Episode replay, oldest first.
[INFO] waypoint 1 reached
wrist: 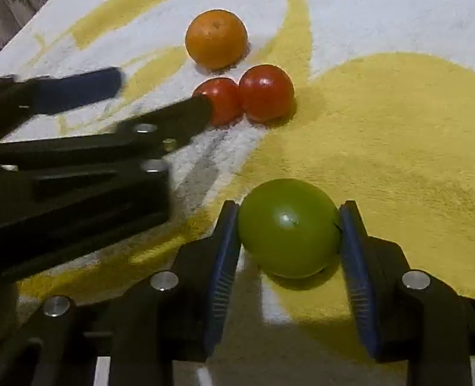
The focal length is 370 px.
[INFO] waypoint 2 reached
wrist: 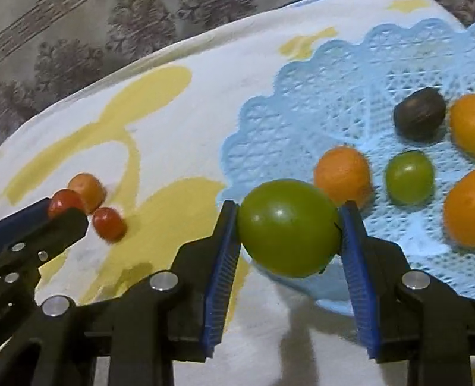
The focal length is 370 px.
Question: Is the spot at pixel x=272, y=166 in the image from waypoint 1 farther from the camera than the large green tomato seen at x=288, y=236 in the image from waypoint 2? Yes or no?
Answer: yes

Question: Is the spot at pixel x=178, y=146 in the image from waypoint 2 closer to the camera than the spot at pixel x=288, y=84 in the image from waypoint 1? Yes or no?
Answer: no

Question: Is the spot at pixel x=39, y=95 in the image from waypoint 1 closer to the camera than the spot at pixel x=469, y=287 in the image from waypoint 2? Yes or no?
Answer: no

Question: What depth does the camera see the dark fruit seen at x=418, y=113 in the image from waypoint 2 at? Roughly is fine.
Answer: 8 inches

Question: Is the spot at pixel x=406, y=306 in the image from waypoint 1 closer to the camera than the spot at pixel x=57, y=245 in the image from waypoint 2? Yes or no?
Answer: yes

